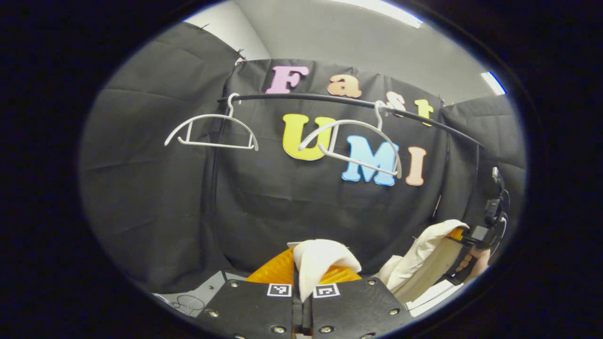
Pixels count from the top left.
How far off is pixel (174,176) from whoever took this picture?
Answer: 66.9 cm.
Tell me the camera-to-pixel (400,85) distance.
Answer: About 87.6 cm.
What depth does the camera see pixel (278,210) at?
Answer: 91.8 cm, roughly.
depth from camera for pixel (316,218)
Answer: About 90.1 cm.
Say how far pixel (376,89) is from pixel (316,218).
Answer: Estimated: 116.5 cm.
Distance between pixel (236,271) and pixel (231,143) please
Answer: Approximately 125.6 cm.
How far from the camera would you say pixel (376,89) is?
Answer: Looks like 89.8 cm.
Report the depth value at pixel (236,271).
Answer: That's 99.6 cm.
